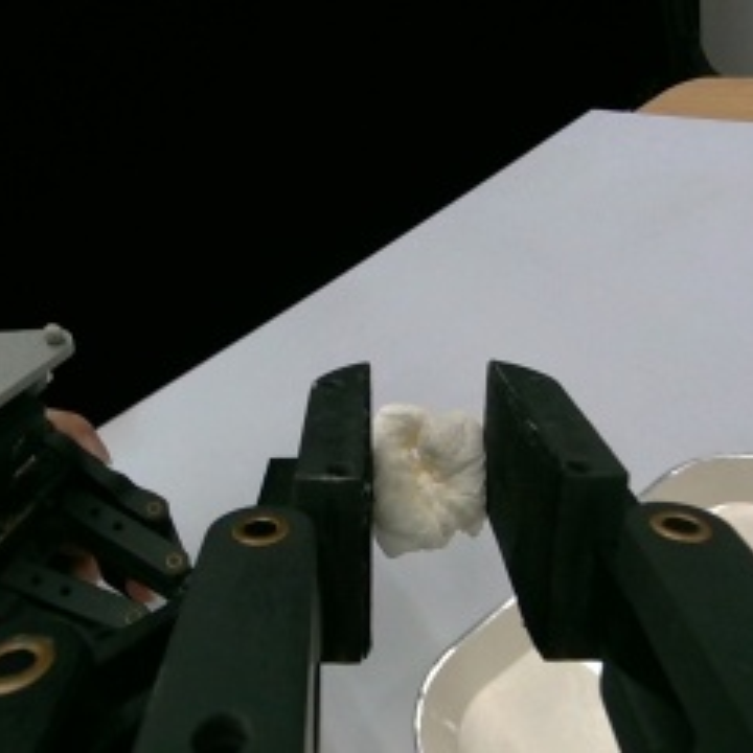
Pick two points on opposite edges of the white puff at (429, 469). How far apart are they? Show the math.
Actual size ≈ 1.9 cm
Edge pixels: (429, 412), (429, 547)
Size in pixels = 547 − 412 = 135 px
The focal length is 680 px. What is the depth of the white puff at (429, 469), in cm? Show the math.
Distance = focal length × actual size / size in pixels = 680 × 1.9 / 135 = 9.6 cm
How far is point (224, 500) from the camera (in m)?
0.363
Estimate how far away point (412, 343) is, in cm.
40.6
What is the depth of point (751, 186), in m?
0.380
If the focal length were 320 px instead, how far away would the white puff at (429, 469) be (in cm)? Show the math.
Distance = focal length × actual size / size in pixels = 320 × 1.9 / 135 = 4.5 cm
